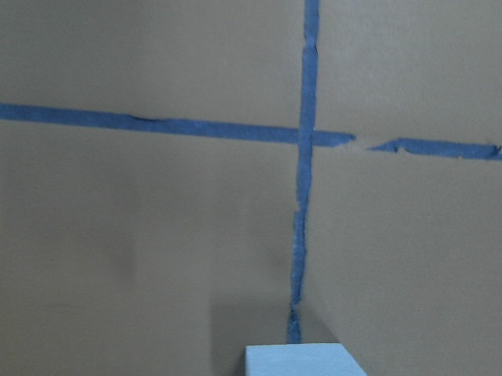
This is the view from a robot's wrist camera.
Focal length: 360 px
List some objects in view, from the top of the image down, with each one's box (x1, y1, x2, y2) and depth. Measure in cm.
1. blue tape: [287, 0, 319, 344]; 23.4 cm
2. blue tape: [0, 103, 354, 147]; 22.5 cm
3. blue tape: [369, 138, 502, 161]; 23.9 cm

